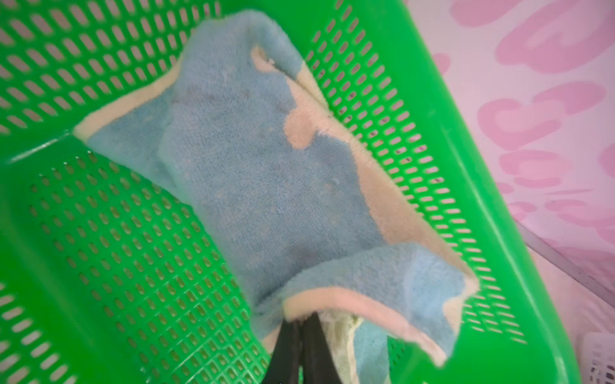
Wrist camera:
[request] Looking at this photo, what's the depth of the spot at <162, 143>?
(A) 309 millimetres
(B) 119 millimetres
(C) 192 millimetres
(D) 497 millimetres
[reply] (B) 119 millimetres
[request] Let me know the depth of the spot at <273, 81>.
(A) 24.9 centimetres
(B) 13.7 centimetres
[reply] (B) 13.7 centimetres
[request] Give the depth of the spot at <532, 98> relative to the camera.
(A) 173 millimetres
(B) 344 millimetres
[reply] (A) 173 millimetres
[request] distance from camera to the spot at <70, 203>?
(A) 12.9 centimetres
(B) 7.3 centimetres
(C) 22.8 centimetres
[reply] (A) 12.9 centimetres
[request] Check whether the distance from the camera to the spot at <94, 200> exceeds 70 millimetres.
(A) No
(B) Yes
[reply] (B) Yes
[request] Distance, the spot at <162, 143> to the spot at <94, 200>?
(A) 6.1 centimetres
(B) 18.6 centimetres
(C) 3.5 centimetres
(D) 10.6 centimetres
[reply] (A) 6.1 centimetres
